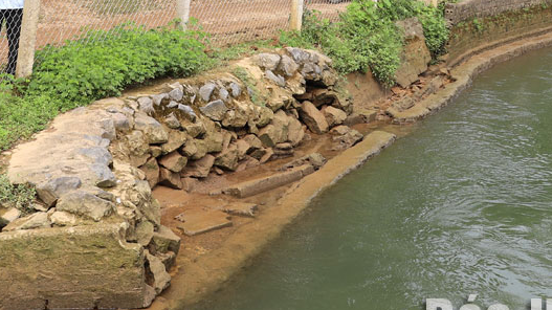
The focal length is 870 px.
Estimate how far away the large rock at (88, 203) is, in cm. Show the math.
Opposite edges: (59, 197), (112, 211)
Actual span ~ 36.6 cm
Span in pixels = sqrt((112 - 59)**2 + (211 - 197)**2) = 55 px
Depth = focal length * actual span / span in pixels = 870 * 36.6 / 55 = 578.9 cm
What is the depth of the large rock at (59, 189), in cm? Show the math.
Opposite edges: (38, 197), (80, 179)
Actual span ~ 31.1 cm
Span in pixels = sqrt((80 - 38)**2 + (197 - 179)**2) = 46 px
Depth = focal length * actual span / span in pixels = 870 * 31.1 / 46 = 588.2 cm
